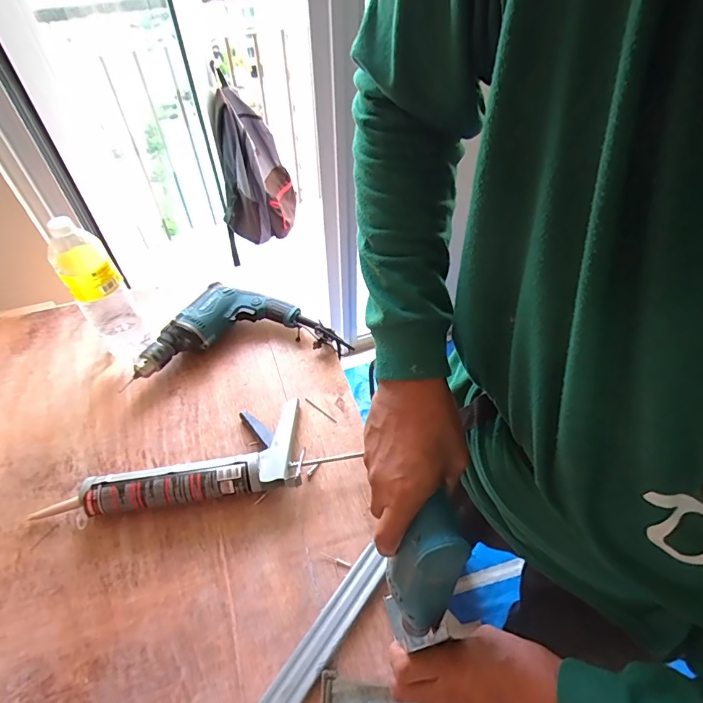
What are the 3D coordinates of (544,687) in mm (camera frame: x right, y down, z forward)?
(155, 269, 348)

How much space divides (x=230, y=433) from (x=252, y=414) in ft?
0.150

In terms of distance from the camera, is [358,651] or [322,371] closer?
[358,651]

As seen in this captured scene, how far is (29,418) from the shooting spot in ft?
2.274

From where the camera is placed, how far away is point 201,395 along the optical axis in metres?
0.725

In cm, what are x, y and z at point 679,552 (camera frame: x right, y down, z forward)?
(20.3, 12.5, 26.9)

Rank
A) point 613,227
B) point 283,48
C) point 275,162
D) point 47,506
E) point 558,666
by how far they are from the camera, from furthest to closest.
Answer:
point 283,48, point 275,162, point 47,506, point 558,666, point 613,227

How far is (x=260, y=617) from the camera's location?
0.519 metres

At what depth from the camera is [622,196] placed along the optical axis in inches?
7.03

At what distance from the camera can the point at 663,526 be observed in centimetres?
26.0

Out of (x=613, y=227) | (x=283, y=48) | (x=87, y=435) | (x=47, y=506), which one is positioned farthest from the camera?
(x=283, y=48)

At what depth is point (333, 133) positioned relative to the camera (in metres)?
1.065

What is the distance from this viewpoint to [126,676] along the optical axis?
1.581 feet

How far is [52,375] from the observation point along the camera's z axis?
29.62 inches

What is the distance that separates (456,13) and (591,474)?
281 mm

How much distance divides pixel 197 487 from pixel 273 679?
0.240 m

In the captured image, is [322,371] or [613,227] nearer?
[613,227]

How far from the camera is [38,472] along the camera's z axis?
2.084ft

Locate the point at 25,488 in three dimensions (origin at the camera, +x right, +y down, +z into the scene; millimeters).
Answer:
(-465, 195, 618)

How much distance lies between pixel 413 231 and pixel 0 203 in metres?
1.164

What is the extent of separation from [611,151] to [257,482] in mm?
541

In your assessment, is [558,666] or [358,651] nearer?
[558,666]

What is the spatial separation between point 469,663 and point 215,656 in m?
0.297
